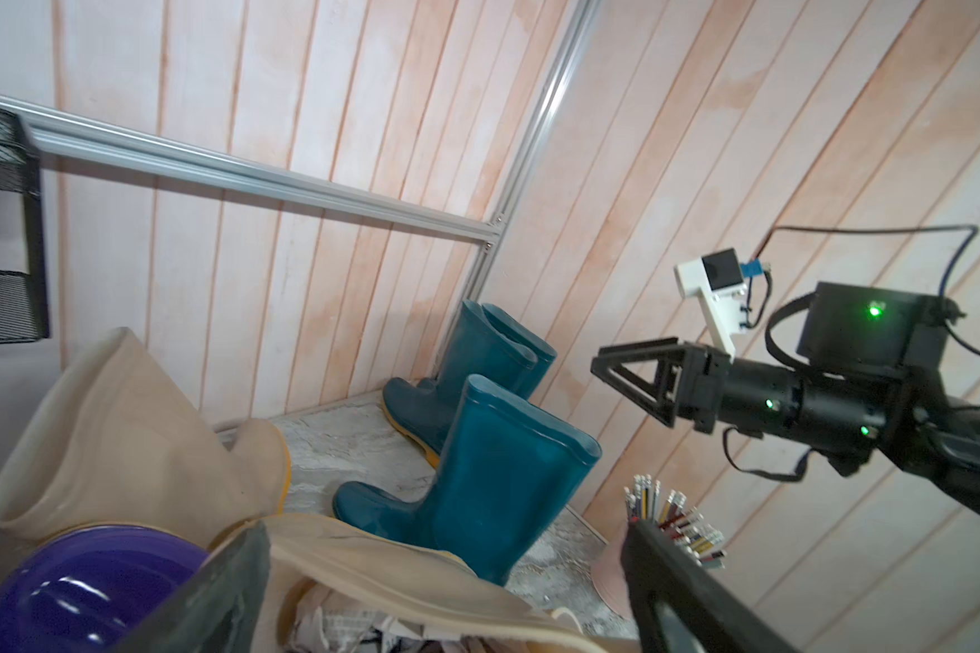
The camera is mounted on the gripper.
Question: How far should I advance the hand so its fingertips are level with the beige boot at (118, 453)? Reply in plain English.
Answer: 0.137 metres ahead.

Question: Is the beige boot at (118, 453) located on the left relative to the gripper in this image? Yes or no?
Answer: yes

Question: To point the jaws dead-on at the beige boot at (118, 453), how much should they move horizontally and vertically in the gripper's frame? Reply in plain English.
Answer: Move the gripper 0.232 metres left and 0.108 metres down.

